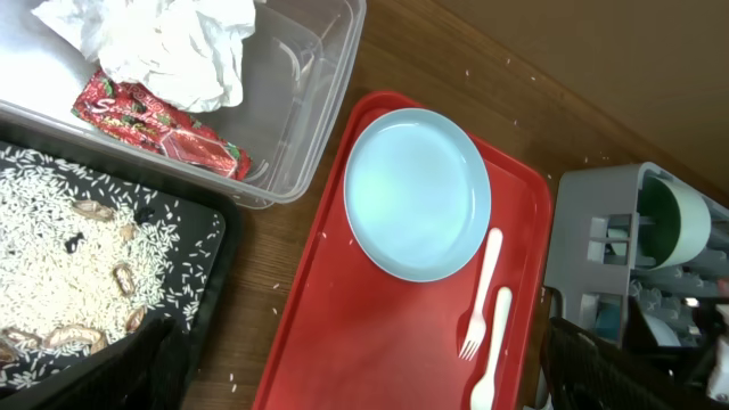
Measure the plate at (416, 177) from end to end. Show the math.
Real span: about 18.3 cm
Endpoints: (417, 109), (417, 280)
Span in the image = 280 - 109 = 171 px
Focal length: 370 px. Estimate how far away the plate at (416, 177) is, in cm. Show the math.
Depth = focal length * real span / span in the image = 370 * 18.3 / 171 = 39.6 cm
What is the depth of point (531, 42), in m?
0.48
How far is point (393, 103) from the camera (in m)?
0.40
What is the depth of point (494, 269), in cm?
44.7
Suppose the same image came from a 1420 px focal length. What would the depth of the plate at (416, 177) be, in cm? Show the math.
Depth = focal length * real span / span in the image = 1420 * 18.3 / 171 = 152.0 cm
